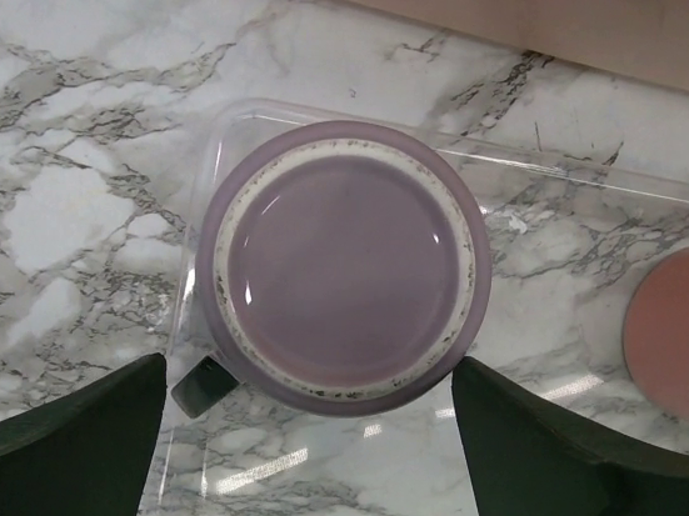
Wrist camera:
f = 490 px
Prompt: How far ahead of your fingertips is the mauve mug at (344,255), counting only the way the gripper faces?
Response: 0.015 metres

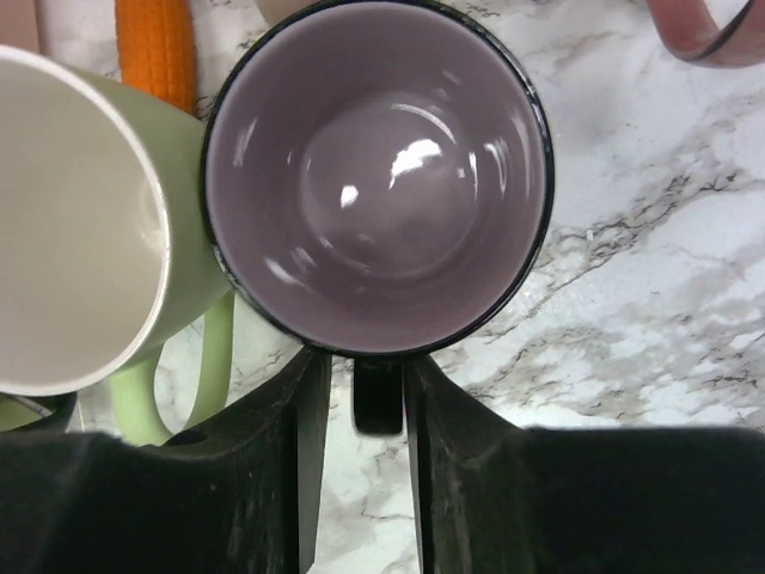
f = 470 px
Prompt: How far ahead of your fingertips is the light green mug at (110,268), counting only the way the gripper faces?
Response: 0.036 metres

